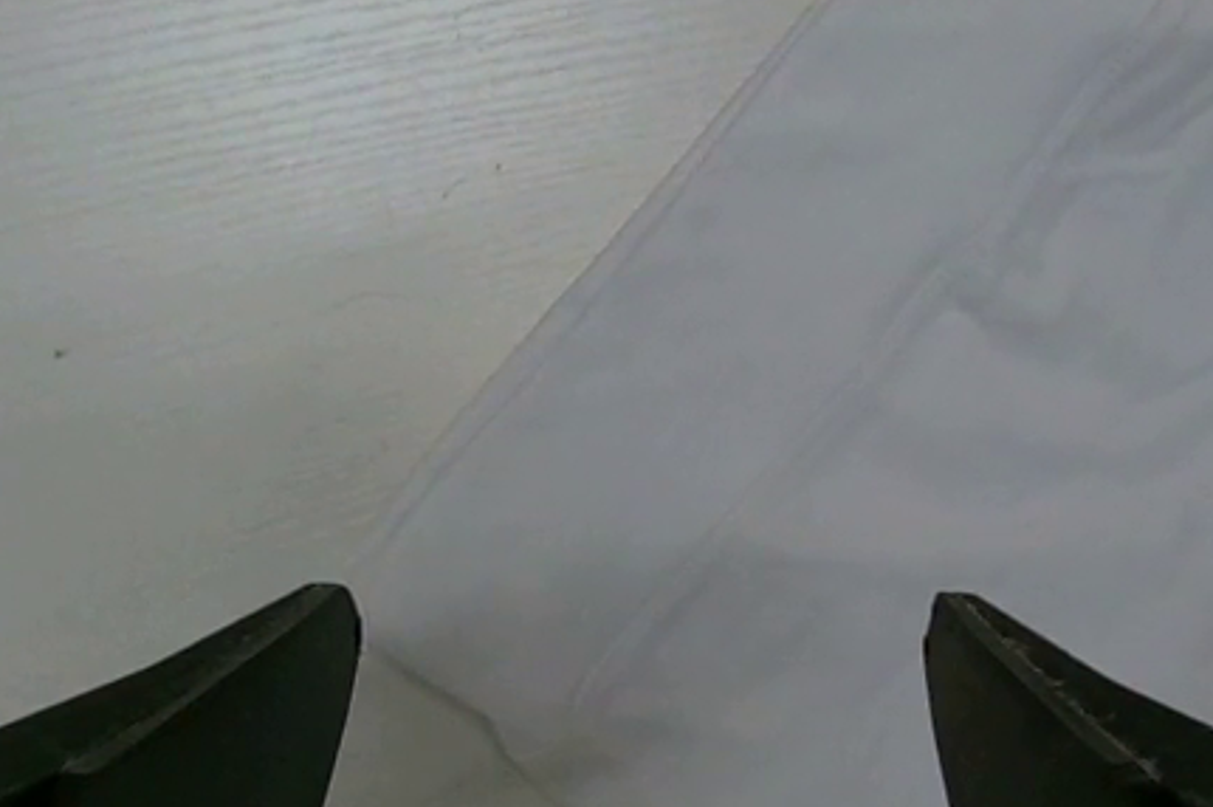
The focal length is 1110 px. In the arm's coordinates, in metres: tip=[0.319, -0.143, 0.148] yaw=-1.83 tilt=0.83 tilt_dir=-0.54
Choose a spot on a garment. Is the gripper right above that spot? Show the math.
Garment: pixel (1064, 297)
Spot straight below the gripper: (502, 504)
Gap right in the picture ≈ 0.159 m
Gap up in the picture ≈ 0.056 m
Picture right, in the arm's axes = (cos(yaw), sin(yaw)) = (cos(-1.83), sin(-1.83)) = (-0.256, -0.967)
Picture up, in the arm's axes = (-sin(yaw), cos(yaw)) = (0.967, -0.256)
Move = gap right · picture right + gap up · picture up = 0.159 · (-0.256, -0.967) + 0.056 · (0.967, -0.256) = (0.013, -0.168) m
Goal = tip + move = (0.319, -0.143) + (0.013, -0.168) = (0.332, -0.311) m
Distance to move = √(0.013² + (-0.168)²) = 0.169 m
Lined up (within 0.02 m)? 0.169 ≥ 0.02, so no
